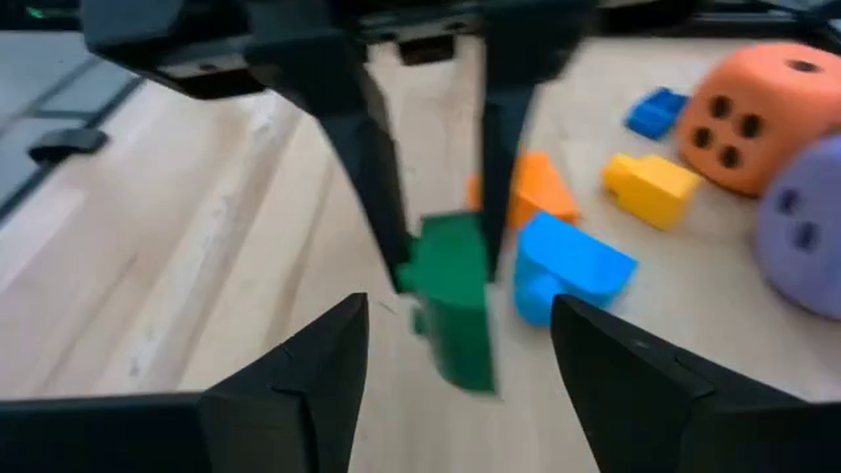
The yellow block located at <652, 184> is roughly 0.056 m across.
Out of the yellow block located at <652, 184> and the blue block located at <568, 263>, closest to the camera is the blue block.
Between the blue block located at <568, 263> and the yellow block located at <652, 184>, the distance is 0.096 m.
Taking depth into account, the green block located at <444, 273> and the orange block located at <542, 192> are 0.179 m apart.
